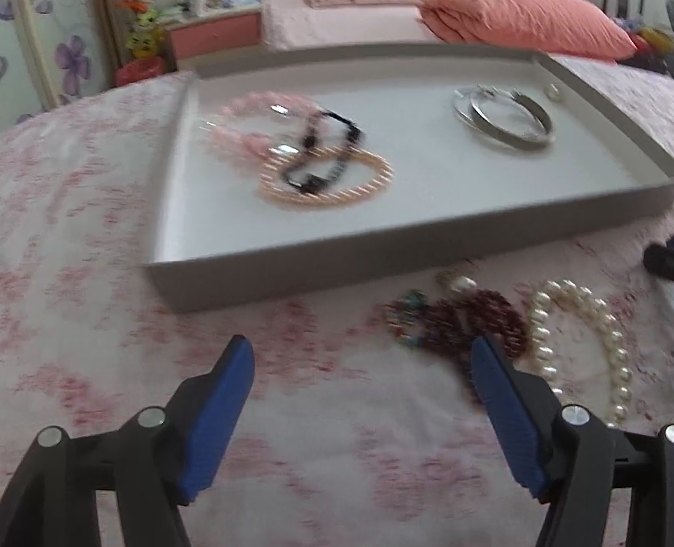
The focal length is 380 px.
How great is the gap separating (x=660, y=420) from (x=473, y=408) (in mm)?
97

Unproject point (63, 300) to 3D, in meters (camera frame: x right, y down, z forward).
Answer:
(-0.147, 0.017, 0.166)

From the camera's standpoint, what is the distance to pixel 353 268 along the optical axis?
159 mm

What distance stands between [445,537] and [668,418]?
0.388 ft

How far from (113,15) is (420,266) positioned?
88.45 inches

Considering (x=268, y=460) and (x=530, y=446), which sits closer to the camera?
(x=530, y=446)

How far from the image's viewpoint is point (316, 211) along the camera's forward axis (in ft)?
0.65

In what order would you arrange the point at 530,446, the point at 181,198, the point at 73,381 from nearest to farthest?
the point at 530,446, the point at 73,381, the point at 181,198

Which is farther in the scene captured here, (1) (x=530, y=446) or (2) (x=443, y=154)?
(2) (x=443, y=154)

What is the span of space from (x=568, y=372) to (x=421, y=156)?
0.506 feet

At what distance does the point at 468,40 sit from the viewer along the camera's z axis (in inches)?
39.94

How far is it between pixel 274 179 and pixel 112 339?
0.397ft

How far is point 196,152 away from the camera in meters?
0.23

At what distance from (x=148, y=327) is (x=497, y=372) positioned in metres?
0.14

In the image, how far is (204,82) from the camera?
265 millimetres

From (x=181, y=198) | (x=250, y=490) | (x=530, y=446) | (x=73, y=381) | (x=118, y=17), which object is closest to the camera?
(x=530, y=446)

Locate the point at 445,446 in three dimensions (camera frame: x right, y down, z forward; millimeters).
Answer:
(38, 64, 126)

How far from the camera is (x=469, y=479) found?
4.64 inches

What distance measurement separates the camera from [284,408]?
0.453ft

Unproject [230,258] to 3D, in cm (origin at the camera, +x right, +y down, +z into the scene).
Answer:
(-4.0, -0.5, 13.9)

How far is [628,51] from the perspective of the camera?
35.77 inches

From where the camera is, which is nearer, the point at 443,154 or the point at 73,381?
the point at 73,381

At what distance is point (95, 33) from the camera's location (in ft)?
4.53
